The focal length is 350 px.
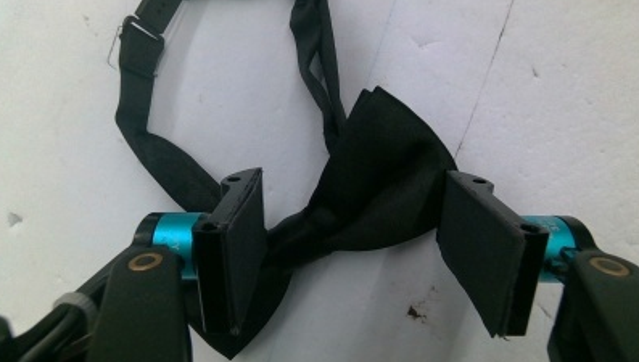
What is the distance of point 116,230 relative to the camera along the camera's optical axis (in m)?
0.132

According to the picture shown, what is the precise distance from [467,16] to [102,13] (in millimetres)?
138

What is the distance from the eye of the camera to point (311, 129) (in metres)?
0.122

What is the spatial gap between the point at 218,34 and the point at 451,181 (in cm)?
9.8

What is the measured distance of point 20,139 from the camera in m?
0.140

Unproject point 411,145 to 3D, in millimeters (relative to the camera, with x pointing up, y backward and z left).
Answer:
(10, -97, -25)

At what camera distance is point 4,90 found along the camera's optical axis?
0.142 meters

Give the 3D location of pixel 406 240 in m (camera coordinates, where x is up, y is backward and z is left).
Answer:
(-0.018, -0.107, -0.027)

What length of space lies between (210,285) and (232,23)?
3.90 inches

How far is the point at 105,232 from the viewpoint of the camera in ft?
0.435

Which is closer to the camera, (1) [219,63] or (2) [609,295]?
(2) [609,295]

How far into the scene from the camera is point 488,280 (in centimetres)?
7.3

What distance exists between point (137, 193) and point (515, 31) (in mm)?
144

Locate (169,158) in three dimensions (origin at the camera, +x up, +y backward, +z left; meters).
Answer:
(0.008, -0.122, 0.052)

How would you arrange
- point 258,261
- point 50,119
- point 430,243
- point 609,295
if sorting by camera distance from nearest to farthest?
point 609,295
point 258,261
point 430,243
point 50,119

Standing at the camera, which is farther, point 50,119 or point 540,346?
point 50,119

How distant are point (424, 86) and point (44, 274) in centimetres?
16.0

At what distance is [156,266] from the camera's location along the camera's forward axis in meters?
0.062

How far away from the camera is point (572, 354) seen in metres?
0.062

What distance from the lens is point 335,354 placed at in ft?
0.385

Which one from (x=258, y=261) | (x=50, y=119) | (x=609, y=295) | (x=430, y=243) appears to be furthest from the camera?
(x=50, y=119)

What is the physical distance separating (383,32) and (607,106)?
7.4 cm

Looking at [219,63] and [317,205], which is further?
[219,63]
